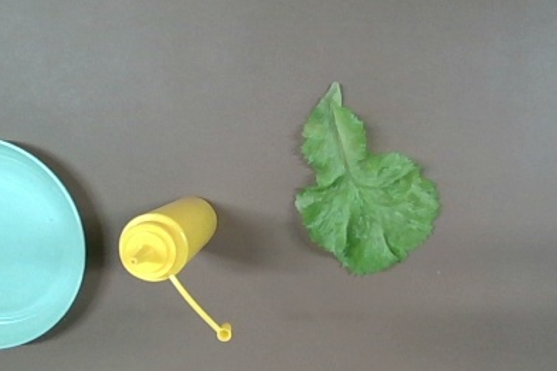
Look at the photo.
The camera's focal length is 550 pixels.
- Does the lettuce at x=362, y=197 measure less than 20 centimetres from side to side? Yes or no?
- Yes
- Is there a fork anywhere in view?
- No, there's no fork in view
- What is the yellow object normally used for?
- Squeezing out sauce, such as mustard
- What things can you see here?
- A plate, a squeeze bottle and a lettuce leaf
